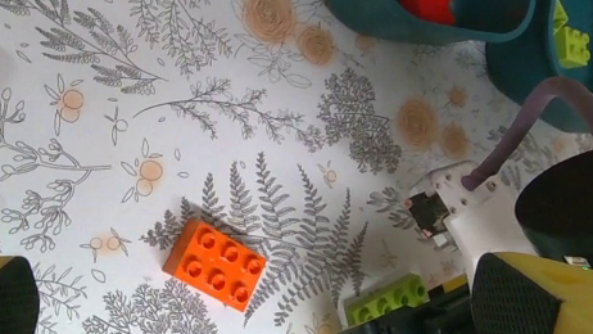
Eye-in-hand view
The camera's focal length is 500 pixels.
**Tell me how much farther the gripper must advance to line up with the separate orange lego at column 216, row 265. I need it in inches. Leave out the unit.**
5.3

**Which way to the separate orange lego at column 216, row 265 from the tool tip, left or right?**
left

